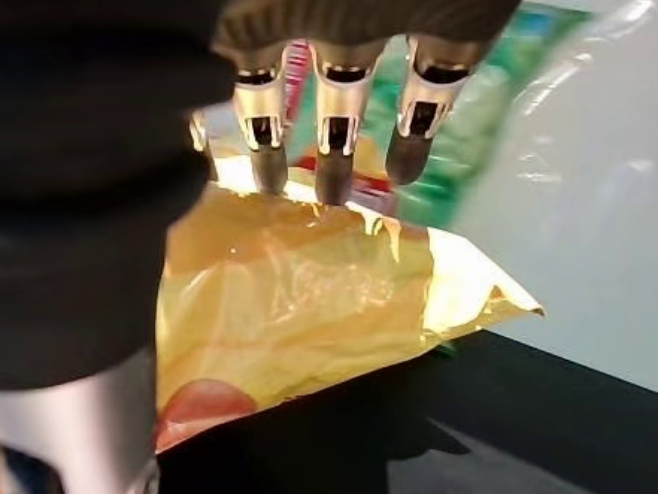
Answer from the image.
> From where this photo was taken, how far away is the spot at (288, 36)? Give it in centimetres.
About 8.6 cm.
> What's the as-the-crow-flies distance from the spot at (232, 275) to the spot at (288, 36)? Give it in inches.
About 2.4 in.
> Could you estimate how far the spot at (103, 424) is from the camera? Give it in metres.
About 0.062 m.
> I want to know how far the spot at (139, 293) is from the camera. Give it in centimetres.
About 6.0 cm.
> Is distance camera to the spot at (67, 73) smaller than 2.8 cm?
No.
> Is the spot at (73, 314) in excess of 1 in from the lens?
Yes.
